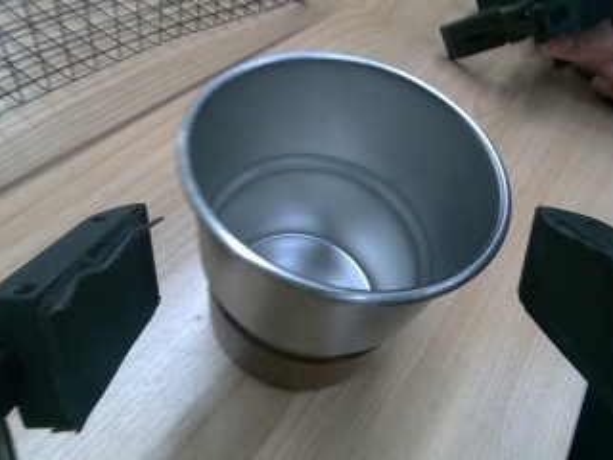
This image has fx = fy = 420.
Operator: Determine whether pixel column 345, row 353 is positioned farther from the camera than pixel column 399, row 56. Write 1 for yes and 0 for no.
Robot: 0
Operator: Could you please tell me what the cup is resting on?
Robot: A light wood-grain surface.
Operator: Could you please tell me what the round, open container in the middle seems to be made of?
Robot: It seems to be made mostly of shiny, silver-coloured metal.
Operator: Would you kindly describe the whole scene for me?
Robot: An empty, silver-coloured cup stands upright on a light wood-grain surface, between two dark gripper jaws. A dark wire grid is visible at the upper left. At the upper right, part of a hand can be seen beside another dark device.
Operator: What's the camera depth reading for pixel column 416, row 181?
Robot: Roughly 130 millimeters
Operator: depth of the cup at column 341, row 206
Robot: Roughly 148 millimeters
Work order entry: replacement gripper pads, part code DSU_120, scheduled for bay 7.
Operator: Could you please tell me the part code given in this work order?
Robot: The part code given is DSU_120.
